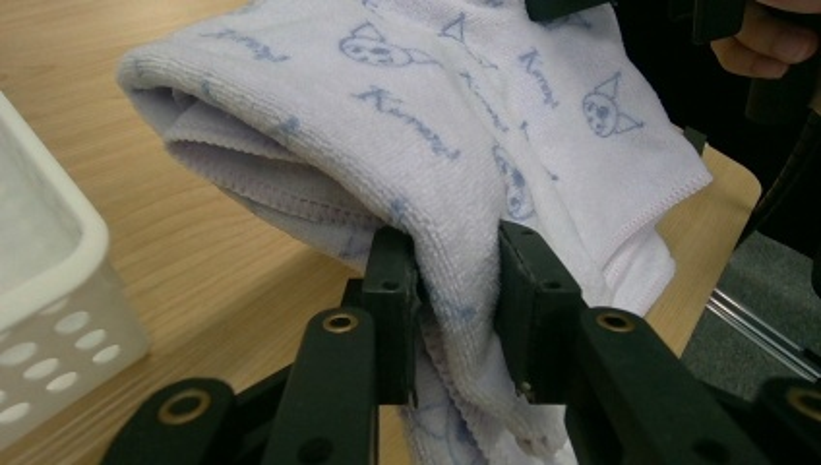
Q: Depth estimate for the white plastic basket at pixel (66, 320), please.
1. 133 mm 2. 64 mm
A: 1.
